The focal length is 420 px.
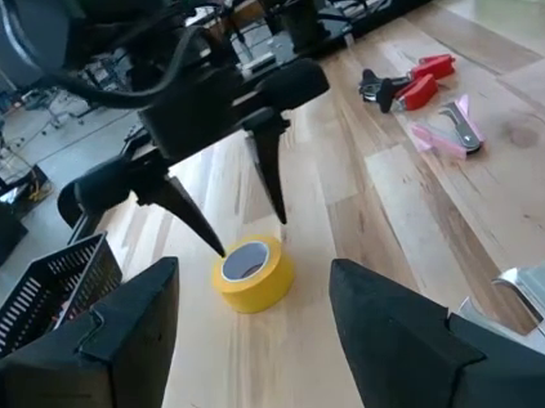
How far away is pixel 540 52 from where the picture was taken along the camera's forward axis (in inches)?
16.40

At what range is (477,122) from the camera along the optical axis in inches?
14.71

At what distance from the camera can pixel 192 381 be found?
11.11 inches

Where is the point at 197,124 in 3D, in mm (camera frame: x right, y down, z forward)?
(-43, -45, 236)

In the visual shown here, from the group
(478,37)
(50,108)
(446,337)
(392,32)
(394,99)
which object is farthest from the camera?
(50,108)

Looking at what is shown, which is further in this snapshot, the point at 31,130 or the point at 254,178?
the point at 31,130

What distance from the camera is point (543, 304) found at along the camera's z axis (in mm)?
205

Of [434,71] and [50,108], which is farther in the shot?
[50,108]

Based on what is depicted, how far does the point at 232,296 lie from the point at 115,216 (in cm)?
32.6

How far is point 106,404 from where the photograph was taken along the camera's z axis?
52mm

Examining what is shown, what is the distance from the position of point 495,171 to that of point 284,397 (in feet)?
0.71

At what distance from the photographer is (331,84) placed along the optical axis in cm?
57.8

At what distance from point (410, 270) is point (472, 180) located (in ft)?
0.30

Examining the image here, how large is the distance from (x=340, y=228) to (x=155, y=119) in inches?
7.01

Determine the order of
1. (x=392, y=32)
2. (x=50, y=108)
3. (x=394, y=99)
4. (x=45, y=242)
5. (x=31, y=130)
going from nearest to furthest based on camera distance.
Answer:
1. (x=394, y=99)
2. (x=392, y=32)
3. (x=45, y=242)
4. (x=31, y=130)
5. (x=50, y=108)

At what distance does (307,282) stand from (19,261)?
3.36 m

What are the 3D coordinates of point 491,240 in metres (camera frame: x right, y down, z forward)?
(0.134, 0.023, 0.273)

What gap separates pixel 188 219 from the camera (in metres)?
0.30

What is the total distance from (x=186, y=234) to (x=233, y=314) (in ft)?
0.49

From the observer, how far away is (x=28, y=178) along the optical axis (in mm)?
3981

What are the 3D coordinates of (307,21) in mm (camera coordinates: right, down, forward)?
(52, -284, 662)

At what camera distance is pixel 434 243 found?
0.952ft

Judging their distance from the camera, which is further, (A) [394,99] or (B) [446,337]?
(A) [394,99]
